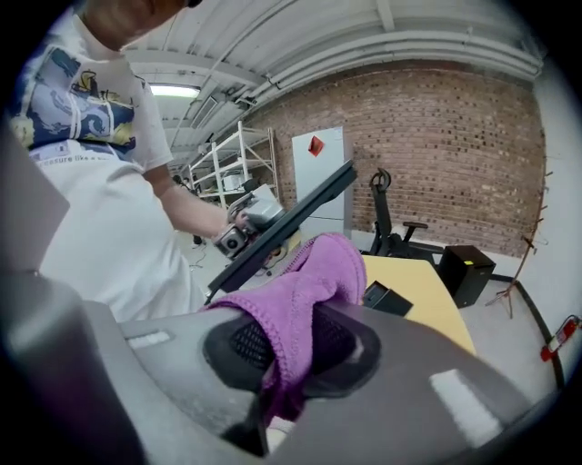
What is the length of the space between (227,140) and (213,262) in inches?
68.98

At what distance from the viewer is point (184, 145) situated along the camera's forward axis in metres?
2.794

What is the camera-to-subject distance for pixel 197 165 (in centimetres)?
267.5

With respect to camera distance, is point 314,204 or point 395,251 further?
point 395,251

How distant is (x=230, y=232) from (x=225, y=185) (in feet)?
7.828

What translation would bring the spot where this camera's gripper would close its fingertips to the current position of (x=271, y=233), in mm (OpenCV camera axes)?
(-13, -52, 15)

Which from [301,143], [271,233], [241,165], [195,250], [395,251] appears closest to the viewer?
[271,233]

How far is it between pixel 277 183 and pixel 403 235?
186.5 cm

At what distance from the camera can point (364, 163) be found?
1.358m

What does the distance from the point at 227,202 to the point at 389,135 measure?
9.727 ft

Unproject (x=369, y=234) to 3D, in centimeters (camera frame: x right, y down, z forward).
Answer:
(93.9, 3.1, 158.0)

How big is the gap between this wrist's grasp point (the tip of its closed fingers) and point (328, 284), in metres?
0.037

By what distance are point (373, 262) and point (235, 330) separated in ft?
1.963

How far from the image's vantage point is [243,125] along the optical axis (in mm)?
2104

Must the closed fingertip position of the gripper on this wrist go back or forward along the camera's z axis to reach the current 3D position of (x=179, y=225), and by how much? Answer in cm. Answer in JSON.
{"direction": "forward", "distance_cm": 15.5}

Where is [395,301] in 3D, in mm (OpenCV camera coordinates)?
(222, 153, 243)

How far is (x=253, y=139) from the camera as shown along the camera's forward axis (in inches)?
72.10

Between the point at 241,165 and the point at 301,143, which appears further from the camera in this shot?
the point at 241,165

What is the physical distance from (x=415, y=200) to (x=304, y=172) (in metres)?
1.225

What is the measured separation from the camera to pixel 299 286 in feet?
0.324

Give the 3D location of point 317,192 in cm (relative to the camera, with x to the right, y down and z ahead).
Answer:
(2.2, -3.7, 12.4)

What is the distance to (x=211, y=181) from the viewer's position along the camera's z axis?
3.172m

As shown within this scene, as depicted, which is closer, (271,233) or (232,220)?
(271,233)

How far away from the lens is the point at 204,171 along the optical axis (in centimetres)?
333.7

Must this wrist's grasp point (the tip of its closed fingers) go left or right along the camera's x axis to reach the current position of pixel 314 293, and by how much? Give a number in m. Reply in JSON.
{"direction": "right", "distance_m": 0.022}

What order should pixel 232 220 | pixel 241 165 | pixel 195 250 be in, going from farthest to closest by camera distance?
pixel 195 250 > pixel 241 165 > pixel 232 220

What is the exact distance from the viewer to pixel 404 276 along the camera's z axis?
423mm
